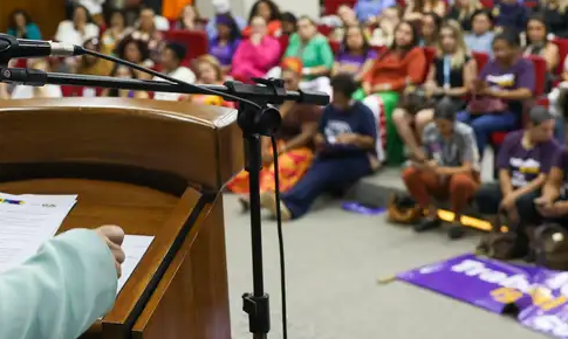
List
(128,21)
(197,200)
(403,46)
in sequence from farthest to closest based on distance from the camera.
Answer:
1. (128,21)
2. (403,46)
3. (197,200)

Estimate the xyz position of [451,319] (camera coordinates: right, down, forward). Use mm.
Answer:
(642, 575, 4136)

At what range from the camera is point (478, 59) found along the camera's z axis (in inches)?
255

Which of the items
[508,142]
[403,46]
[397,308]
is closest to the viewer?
[397,308]

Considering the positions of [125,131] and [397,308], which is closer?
[125,131]

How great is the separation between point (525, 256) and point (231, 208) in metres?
1.76

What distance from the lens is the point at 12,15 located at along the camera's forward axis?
944cm

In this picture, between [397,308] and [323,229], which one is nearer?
[397,308]

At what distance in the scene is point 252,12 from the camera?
809 cm

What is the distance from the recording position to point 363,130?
232 inches

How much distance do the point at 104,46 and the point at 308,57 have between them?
1.92 metres

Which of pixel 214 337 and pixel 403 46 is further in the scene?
pixel 403 46

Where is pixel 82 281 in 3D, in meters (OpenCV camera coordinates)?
(-0.19, 0.11, 1.00)

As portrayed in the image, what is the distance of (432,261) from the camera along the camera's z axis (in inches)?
192

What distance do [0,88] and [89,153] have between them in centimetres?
617

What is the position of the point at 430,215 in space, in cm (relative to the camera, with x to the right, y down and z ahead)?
(73, 23, 536)

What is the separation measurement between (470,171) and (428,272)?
2.68ft

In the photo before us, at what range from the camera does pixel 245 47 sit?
749 centimetres

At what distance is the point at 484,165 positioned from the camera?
5.93 metres

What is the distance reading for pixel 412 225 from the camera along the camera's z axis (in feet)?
17.7

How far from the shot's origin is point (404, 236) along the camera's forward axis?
526 centimetres

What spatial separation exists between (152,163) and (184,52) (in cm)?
591

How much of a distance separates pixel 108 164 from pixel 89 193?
53mm
